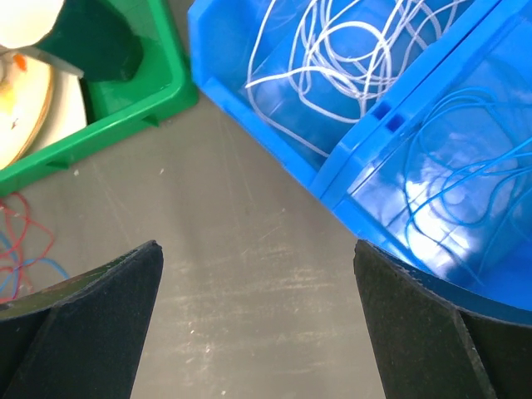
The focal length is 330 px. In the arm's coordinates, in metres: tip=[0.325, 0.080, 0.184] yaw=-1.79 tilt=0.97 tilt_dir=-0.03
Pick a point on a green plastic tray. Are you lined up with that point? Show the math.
Green plastic tray: pixel (155, 83)
Going straight down, the gripper lands at: (307, 235)
Error right in the picture: about -0.162 m
Error up in the picture: about 0.163 m
Picture right, in the arm's axes = (cos(yaw), sin(yaw)) = (cos(-1.79), sin(-1.79)) = (-0.217, -0.976)
Picture up, in the arm's axes = (-sin(yaw), cos(yaw)) = (0.976, -0.217)
Move = error right * picture right + error up * picture up = -0.162 * (-0.217, -0.976) + 0.163 * (0.976, -0.217) = (0.194, 0.123) m
Goal = tip + move = (0.325, 0.080) + (0.194, 0.123) = (0.519, 0.203) m
Distance to move = sqrt(0.194^2 + 0.123^2) = 0.230 m
Lined up (within 0.02 m)? 0.230 >= 0.02, so no
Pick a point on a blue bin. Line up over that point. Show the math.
Blue bin: pixel (440, 195)
Going straight down, the gripper lands at: (307, 235)
Error right in the picture: about 0.117 m
Error up in the picture: about 0.035 m
Picture right, in the arm's axes = (cos(yaw), sin(yaw)) = (cos(-1.79), sin(-1.79)) = (-0.217, -0.976)
Picture up, in the arm's axes = (-sin(yaw), cos(yaw)) = (0.976, -0.217)
Move = error right * picture right + error up * picture up = 0.117 * (-0.217, -0.976) + 0.035 * (0.976, -0.217) = (0.009, -0.122) m
Goal = tip + move = (0.325, 0.080) + (0.009, -0.122) = (0.334, -0.042) m
Distance to move = sqrt(0.009^2 + (-0.122)^2) = 0.122 m
Lined up to begin with (within 0.02 m)? 0.122 >= 0.02, so no
